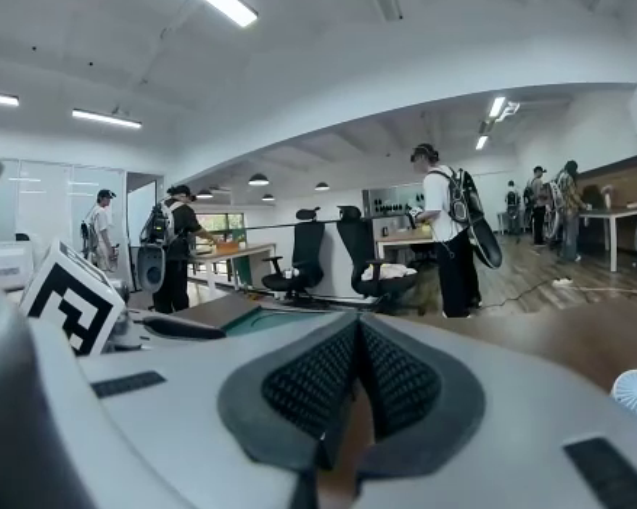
From where the picture was taken, the surface at (447, 36) is about 1.3 metres away.
The camera is separated from the surface at (224, 86) by 3.2 metres.
Measured point to point, the surface at (308, 215) and the surface at (547, 357) are 2.4 metres apart.
Going straight from the surface at (478, 87) to the surface at (232, 123) covers 3.6 metres.
The scene depth at the surface at (478, 87) is 1.4 metres.
